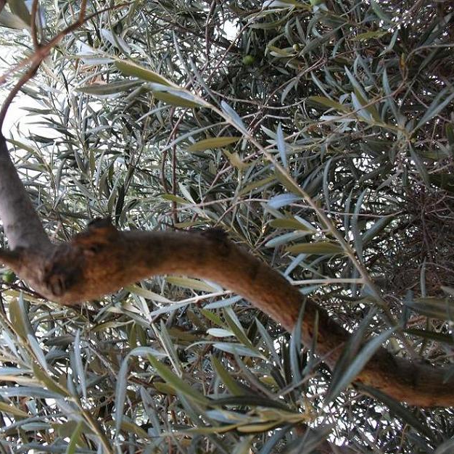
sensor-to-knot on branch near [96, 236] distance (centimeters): 58
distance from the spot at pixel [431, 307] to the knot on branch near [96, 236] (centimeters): 38
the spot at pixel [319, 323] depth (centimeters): 72
